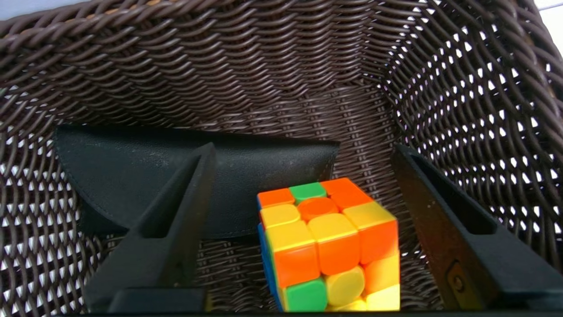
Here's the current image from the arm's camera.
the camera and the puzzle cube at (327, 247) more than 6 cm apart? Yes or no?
Yes

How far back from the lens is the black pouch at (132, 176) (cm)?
Roughly 16.8 cm from the viewpoint.

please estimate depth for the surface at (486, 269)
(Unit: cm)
Roughly 7.1 cm from the viewpoint.

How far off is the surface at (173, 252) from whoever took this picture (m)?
The camera is 0.075 m from the surface at (173, 252).

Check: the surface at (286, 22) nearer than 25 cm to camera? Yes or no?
Yes

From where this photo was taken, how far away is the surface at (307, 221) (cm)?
About 12.8 cm.

